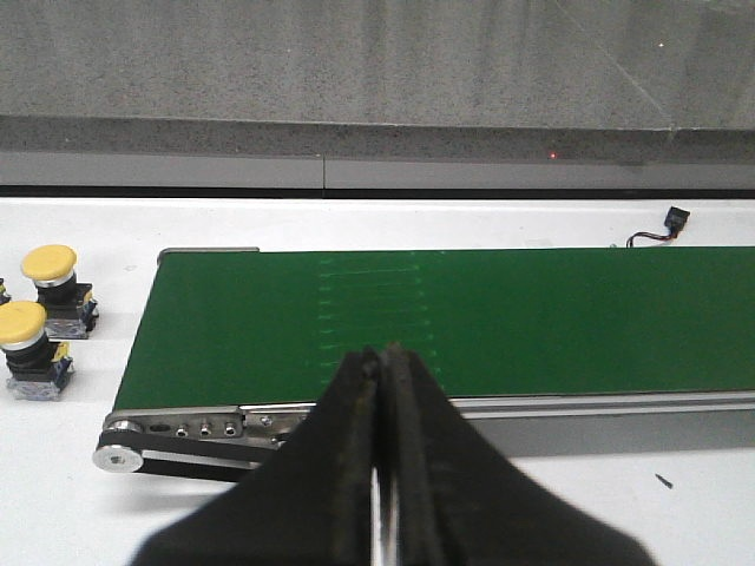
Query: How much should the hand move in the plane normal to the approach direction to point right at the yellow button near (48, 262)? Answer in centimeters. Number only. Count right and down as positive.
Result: [-24.2, 8.4]
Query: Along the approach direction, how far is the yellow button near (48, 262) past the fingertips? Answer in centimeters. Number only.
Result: 31.7
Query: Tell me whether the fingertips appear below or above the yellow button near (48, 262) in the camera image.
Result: below
